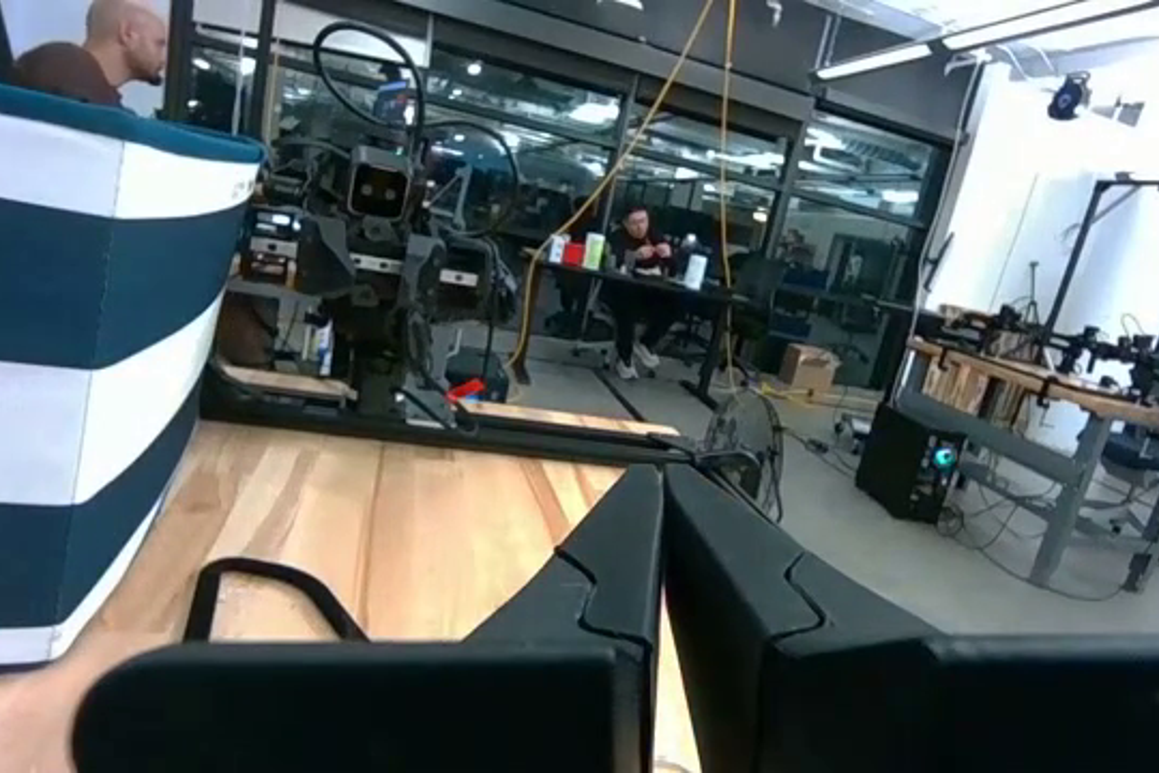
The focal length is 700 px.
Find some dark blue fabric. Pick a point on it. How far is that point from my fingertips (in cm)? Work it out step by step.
Where the fingertips would meet: pixel (678, 505), depth: about 10.9 cm
Dark blue fabric: pixel (76, 288), depth: about 27.7 cm
Ahead = object depth - fingertip depth = 27.7 - 10.9 = 16.8 cm
Right of the fingertips: about -22.3 cm
Down from the fingertips: about -5.7 cm
Straight-line distance = sqrt(ahead^2 + right^2 + down^2) = sqrt(16.8^2 + (-22.3)^2 + (-5.7)^2) = 28.5 cm
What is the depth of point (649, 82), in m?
4.677
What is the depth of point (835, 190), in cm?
503.2
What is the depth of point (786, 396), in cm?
513.2
